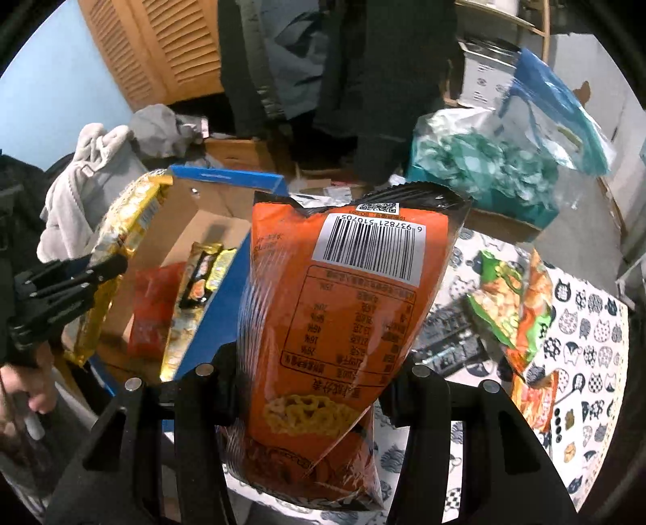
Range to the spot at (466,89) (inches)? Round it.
17 inches

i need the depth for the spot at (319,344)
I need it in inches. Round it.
3 inches

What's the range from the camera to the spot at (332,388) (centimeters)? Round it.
7 centimeters

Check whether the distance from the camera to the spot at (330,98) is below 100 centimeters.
Yes

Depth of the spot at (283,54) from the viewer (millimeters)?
399 millimeters

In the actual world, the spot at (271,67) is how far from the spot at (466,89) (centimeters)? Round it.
49 centimeters

